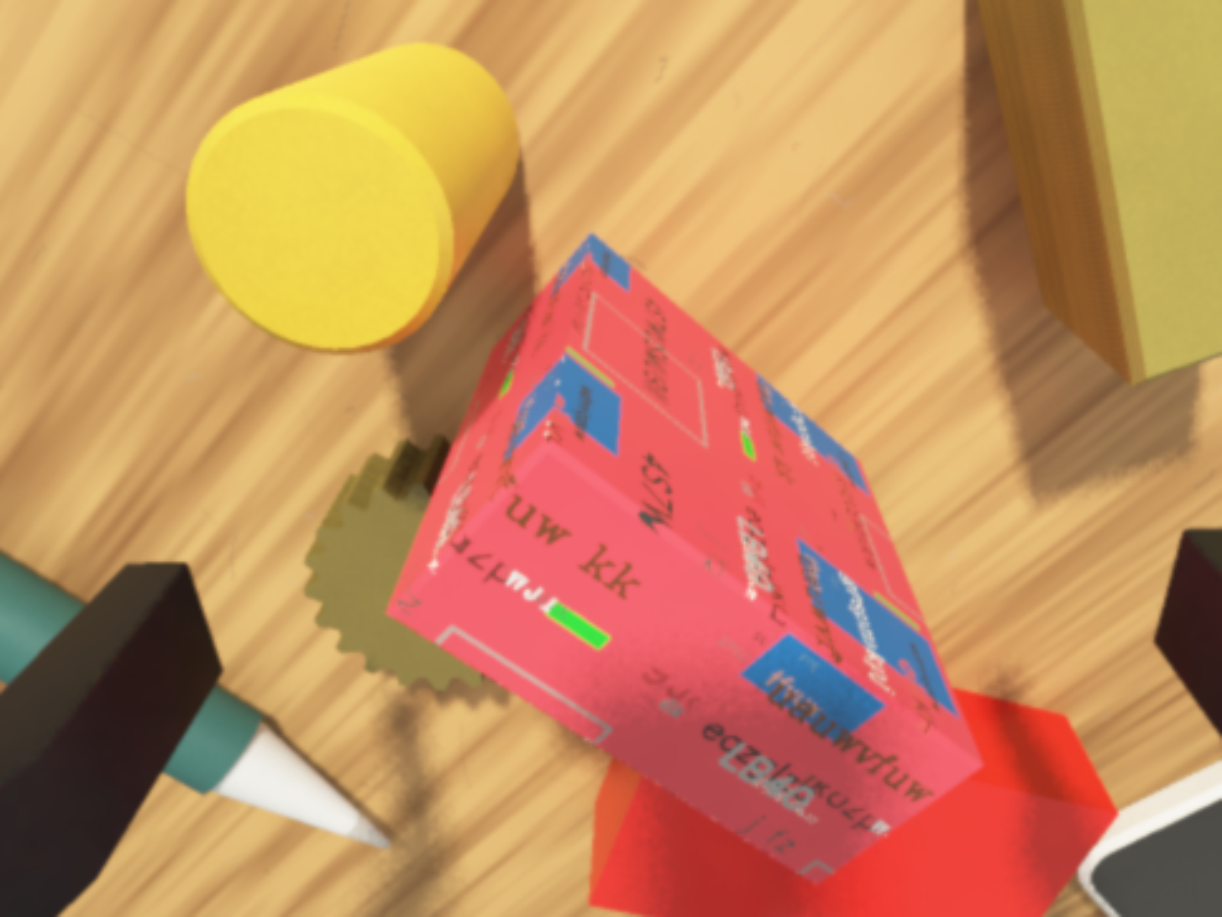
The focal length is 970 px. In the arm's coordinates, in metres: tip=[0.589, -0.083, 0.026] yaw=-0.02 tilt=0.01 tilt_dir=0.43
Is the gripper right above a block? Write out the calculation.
Block: at (1177, 117)
Where the gripper would land: (673, 384)
Error right in the picture ≈ 0.059 m
Error up in the picture ≈ 0.047 m
Picture right, in the arm's axes = (cos(yaw), sin(yaw)) = (cos(-0.02), sin(-0.02)) = (1.000, -0.020)
Picture up, in the arm's axes = (-sin(yaw), cos(yaw)) = (0.020, 1.000)
Move = error right * picture right + error up * picture up = 0.059 * (1.000, -0.020) + 0.047 * (0.020, 1.000) = (0.060, 0.046) m
Goal = tip + move = (0.589, -0.083) + (0.060, 0.046) = (0.649, -0.037) m
Length of the move = sqrt(0.060^2 + 0.046^2) = 0.076 m
Lined up (within 0.02 m)? 0.076 >= 0.02, so no
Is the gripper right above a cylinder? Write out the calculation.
Cylinder: at (351, 195)
Where the gripper would land: (673, 384)
Error right in the picture ≈ -0.031 m
Error up in the picture ≈ 0.045 m
Picture right, in the arm's axes = (cos(yaw), sin(yaw)) = (cos(-0.02), sin(-0.02)) = (1.000, -0.020)
Picture up, in the arm's axes = (-sin(yaw), cos(yaw)) = (0.020, 1.000)
Move = error right * picture right + error up * picture up = -0.031 * (1.000, -0.020) + 0.045 * (0.020, 1.000) = (-0.030, 0.046) m
Goal = tip + move = (0.589, -0.083) + (-0.030, 0.046) = (0.559, -0.037) m
Length of the move = sqrt((-0.030)^2 + 0.046^2) = 0.055 m
Lined up (within 0.02 m)? 0.055 >= 0.02, so no
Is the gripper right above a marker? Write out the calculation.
Marker: at (26, 610)
Where the gripper would land: (673, 384)
Error right in the picture ≈ -0.116 m
Error up in the picture ≈ -0.033 m
Picture right, in the arm's axes = (cos(yaw), sin(yaw)) = (cos(-0.02), sin(-0.02)) = (1.000, -0.020)
Picture up, in the arm's axes = (-sin(yaw), cos(yaw)) = (0.020, 1.000)
Move = error right * picture right + error up * picture up = -0.116 * (1.000, -0.020) + (-0.033) * (0.020, 1.000) = (-0.117, -0.031) m
Goal = tip + move = (0.589, -0.083) + (-0.117, -0.031) = (0.472, -0.114) m
Length of the move = sqrt((-0.117)^2 + (-0.031)^2) = 0.121 m
Lined up (within 0.02 m)? 0.121 >= 0.02, so no
